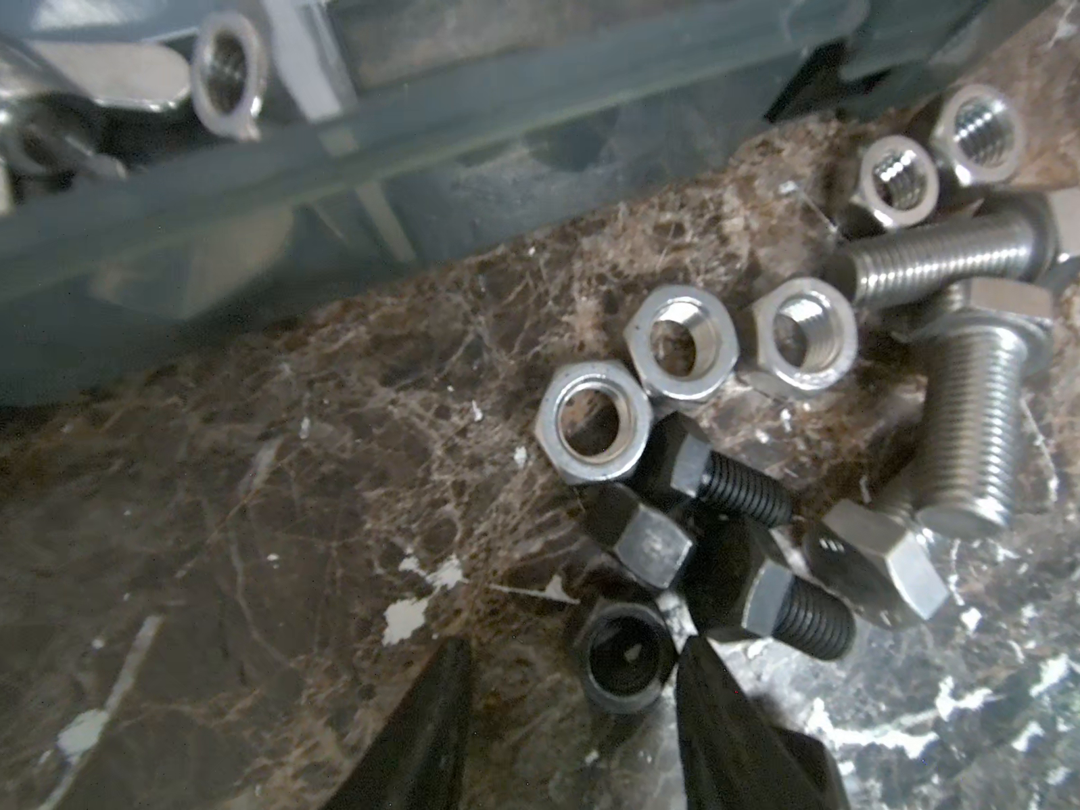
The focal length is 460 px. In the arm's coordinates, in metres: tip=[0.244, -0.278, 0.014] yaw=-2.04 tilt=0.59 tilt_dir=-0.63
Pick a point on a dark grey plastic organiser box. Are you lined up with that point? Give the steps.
Dark grey plastic organiser box: pixel (520, 120)
Spot straight below the gripper: (568, 668)
Gap right in the picture: about -0.011 m
Gap up in the picture: about 0.082 m
Picture right, in the arm's axes = (cos(yaw), sin(yaw)) = (cos(-2.04), sin(-2.04)) = (-0.452, -0.892)
Picture up, in the arm's axes = (-sin(yaw), cos(yaw)) = (0.892, -0.452)
Move = gap right * picture right + gap up * picture up = -0.011 * (-0.452, -0.892) + 0.082 * (0.892, -0.452) = (0.078, -0.027) m
Goal = tip + move = (0.244, -0.278) + (0.078, -0.027) = (0.322, -0.305) m
Length of the move = sqrt(0.078^2 + (-0.027)^2) = 0.083 m
Lined up (within 0.02 m)? 0.083 >= 0.02, so no
